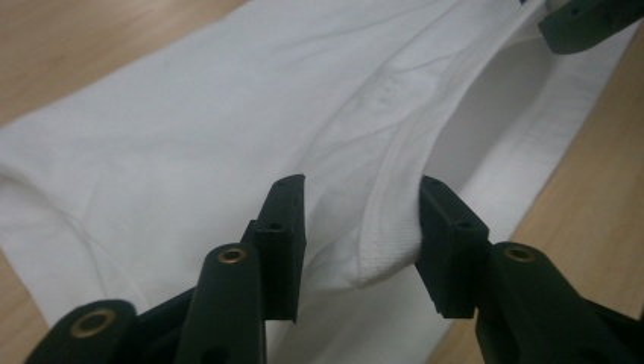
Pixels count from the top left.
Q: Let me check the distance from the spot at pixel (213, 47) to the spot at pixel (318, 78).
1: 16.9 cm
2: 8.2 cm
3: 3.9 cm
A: 2
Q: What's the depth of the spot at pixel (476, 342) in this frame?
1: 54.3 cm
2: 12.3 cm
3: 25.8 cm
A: 2
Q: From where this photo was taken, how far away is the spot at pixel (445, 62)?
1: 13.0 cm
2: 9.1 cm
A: 1
